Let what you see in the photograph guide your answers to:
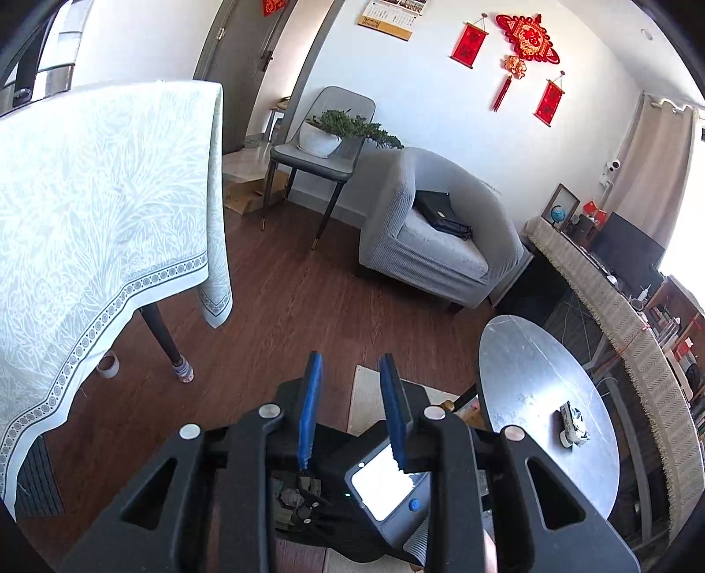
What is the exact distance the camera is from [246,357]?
78.8 cm

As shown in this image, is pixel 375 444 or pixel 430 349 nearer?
pixel 375 444

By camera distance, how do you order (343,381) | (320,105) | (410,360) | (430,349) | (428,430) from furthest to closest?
(320,105) > (430,349) > (410,360) > (343,381) > (428,430)

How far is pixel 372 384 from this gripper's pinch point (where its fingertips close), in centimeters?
81.4

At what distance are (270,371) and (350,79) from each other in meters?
1.57

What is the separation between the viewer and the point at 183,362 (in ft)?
1.98

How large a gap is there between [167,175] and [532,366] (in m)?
0.62

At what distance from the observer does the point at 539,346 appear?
46.0 cm

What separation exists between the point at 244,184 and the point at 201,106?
56.52 inches

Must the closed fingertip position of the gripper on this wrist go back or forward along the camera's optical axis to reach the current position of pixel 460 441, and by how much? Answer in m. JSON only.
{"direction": "back", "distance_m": 0.066}

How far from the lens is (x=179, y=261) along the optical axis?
1.030ft

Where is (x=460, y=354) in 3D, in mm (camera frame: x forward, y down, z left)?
(1193, 295, -527)

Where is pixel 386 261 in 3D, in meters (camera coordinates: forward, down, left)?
(1.198, -0.137, -0.161)

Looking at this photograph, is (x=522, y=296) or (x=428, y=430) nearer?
(x=428, y=430)

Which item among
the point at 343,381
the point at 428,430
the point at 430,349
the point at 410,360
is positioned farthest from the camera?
the point at 430,349

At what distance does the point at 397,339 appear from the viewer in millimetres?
1116

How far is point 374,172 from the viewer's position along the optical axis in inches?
59.99

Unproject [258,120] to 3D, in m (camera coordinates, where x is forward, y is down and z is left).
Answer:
(2.305, -1.791, 0.960)

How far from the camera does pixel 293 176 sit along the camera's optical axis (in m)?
1.53

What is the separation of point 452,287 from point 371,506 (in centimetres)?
119.7

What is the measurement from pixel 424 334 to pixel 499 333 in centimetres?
78.8

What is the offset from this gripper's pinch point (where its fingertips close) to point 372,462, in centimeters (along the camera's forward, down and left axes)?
(4.5, 9.4, -1.7)

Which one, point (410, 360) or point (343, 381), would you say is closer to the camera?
point (343, 381)

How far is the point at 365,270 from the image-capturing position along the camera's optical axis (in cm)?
141.7

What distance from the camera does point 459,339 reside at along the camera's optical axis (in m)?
1.28

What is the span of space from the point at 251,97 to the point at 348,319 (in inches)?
90.84

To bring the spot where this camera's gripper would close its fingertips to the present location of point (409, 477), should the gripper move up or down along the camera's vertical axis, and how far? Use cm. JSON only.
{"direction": "down", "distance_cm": 11.6}
